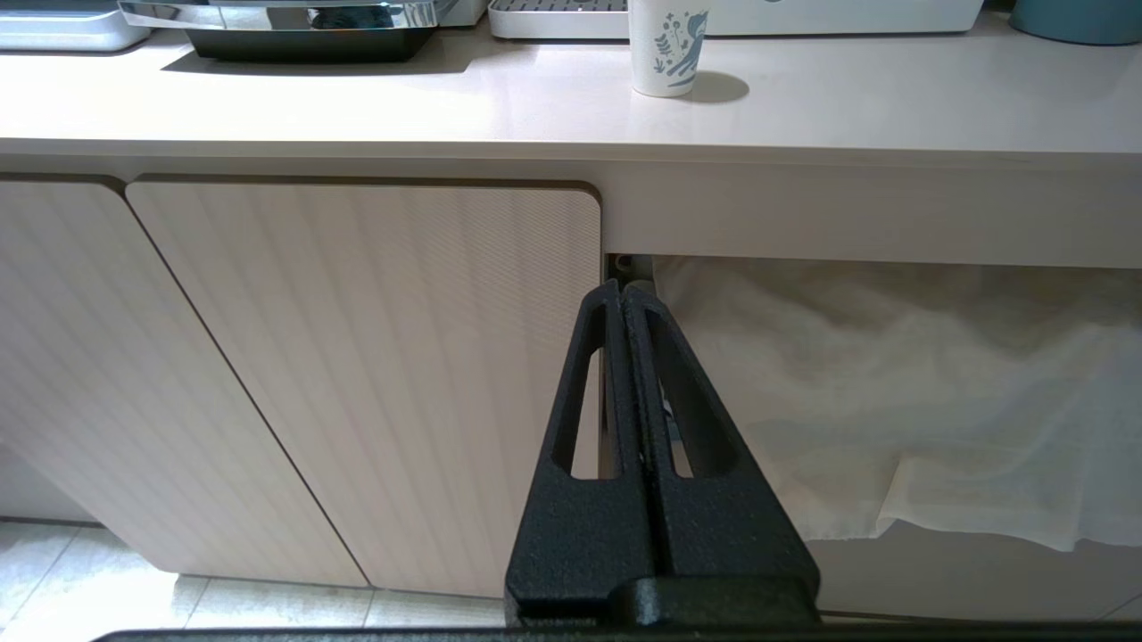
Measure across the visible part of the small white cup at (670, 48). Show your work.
Physical span ≈ 5.5 cm
Edge pixels: (631, 48), (700, 48)
Span in the image = 700 - 631 = 69 px
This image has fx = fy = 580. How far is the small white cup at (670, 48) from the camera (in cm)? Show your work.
Depth = focal length · physical span / span in the image = 580 · 5.5 / 69 = 46.2 cm
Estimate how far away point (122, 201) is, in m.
0.490
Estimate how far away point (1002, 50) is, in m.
0.550
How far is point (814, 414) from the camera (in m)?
0.738
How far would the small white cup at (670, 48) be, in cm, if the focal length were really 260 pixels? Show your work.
Depth = focal length · physical span / span in the image = 260 · 5.5 / 69 = 20.7 cm
